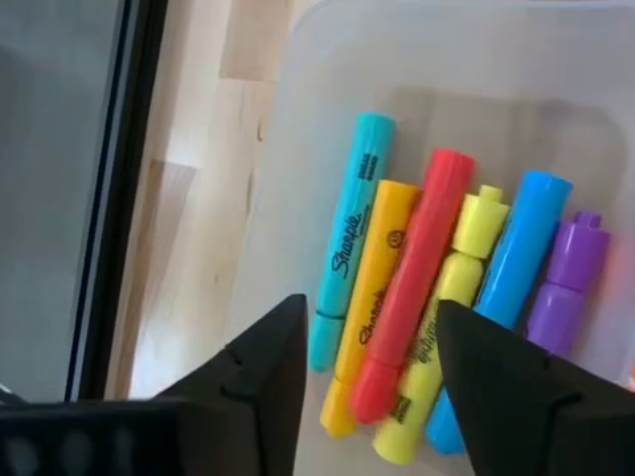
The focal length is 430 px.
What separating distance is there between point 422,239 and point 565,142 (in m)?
0.070

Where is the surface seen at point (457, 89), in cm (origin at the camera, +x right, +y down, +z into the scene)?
(6.4, -6.8, 19.2)

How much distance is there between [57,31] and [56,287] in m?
1.179

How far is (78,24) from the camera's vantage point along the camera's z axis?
194.0cm

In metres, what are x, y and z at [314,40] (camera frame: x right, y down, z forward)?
(-0.001, -0.105, 0.229)

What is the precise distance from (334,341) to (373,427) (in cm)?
4.4

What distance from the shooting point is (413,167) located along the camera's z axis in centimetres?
20.0

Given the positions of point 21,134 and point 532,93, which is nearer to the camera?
point 532,93

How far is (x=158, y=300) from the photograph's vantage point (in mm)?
282

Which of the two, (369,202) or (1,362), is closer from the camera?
(369,202)

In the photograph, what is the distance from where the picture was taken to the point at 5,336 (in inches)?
85.66

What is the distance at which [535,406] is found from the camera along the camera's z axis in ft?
0.199

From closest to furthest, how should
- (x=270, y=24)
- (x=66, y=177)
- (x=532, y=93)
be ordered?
(x=532, y=93)
(x=270, y=24)
(x=66, y=177)

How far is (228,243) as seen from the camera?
254 millimetres

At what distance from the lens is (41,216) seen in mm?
2054

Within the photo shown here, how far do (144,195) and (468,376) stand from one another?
25.8 cm

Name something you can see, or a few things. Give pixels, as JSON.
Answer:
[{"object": "clear rectangular plastic bin", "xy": [306, 119]}]

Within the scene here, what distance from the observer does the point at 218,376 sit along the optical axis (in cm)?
6.6
